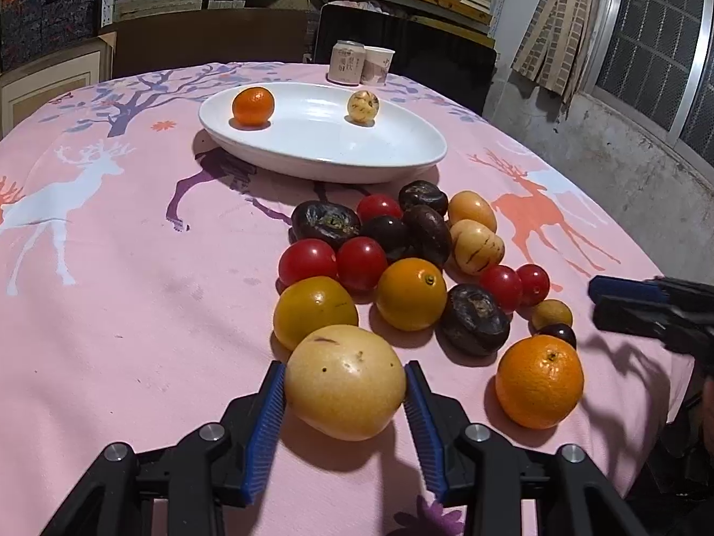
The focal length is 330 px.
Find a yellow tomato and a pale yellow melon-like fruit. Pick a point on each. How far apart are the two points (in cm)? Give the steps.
Yellow tomato: at (315, 311), depth ≈ 13.6 cm
Pale yellow melon-like fruit: at (345, 380), depth ≈ 10.0 cm
Difference across the image ≈ 2.3 cm
Depth difference = 13.6 - 10.0 = 3.6 cm
Total distance = √(difference across the image² + depth difference²) = √(2.3² + 3.6²) = 4.3 cm
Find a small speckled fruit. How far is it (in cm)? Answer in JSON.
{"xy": [363, 106], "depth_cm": 35.5}
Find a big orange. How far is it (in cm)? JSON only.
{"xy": [539, 380], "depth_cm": 12.4}
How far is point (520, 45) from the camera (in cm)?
120.2
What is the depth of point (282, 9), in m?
1.00
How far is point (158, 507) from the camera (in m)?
0.09
